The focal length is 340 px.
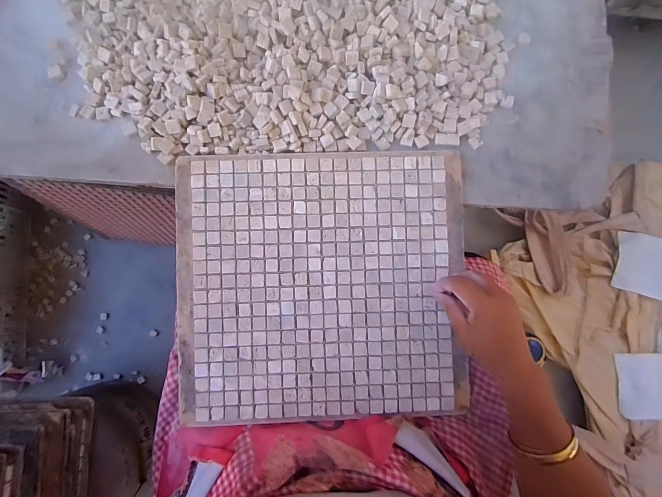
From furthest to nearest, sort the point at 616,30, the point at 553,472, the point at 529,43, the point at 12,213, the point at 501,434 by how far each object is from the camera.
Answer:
1. the point at 616,30
2. the point at 12,213
3. the point at 529,43
4. the point at 501,434
5. the point at 553,472

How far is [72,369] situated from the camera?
836 millimetres

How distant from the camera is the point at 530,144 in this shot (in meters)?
0.448

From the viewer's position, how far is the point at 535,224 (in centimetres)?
89.9

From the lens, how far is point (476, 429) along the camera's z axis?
0.409 metres

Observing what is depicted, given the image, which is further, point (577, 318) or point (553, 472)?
point (577, 318)

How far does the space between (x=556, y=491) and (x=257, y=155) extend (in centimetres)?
48.7

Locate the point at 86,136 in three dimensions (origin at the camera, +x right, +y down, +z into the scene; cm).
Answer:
(-31.1, -14.2, 43.4)

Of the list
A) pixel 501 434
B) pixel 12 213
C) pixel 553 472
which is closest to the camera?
pixel 553 472

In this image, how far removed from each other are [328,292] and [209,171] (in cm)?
21.1

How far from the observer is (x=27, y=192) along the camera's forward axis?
63.9cm

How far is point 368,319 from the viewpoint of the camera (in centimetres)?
41.8

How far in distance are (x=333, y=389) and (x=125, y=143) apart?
0.403m

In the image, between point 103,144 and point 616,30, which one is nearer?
point 103,144

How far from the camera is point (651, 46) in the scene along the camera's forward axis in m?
1.020

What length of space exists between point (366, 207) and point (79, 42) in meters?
0.430

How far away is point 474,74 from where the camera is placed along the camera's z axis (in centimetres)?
44.7

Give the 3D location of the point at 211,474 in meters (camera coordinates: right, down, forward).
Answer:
(-0.133, 0.250, 0.381)

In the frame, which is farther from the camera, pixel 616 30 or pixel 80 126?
pixel 616 30

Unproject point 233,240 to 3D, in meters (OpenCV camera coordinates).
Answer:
(-0.121, -0.010, 0.424)

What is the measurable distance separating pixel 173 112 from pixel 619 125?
1333 millimetres

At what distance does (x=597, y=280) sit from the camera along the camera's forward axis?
0.899 metres

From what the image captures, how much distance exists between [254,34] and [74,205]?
1.828ft
